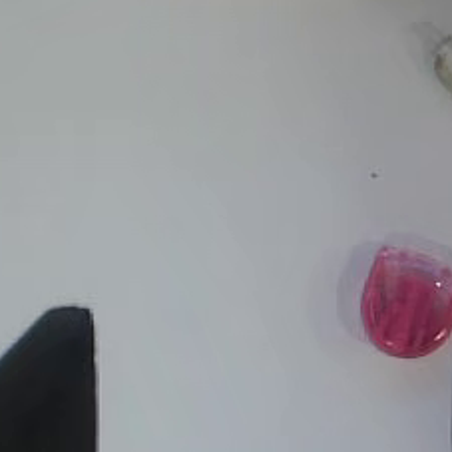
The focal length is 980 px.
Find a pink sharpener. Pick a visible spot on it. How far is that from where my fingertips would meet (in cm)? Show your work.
Where the fingertips would meet: at (276, 374), depth ≈ 12.0 cm
Pink sharpener: at (415, 301), depth ≈ 38.1 cm
Ahead = object depth − fingertip depth = 38.1 − 12.0 = 26.1 cm
Right of the fingertips ≈ 5.9 cm
Down from the fingertips ≈ 4.0 cm
Straight-line distance = √(ahead² + right² + down²) = √(26.1² + 5.9² + 4.0²) = 27.1 cm
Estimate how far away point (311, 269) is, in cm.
39.9
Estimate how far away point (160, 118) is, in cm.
41.6
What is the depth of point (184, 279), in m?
0.40
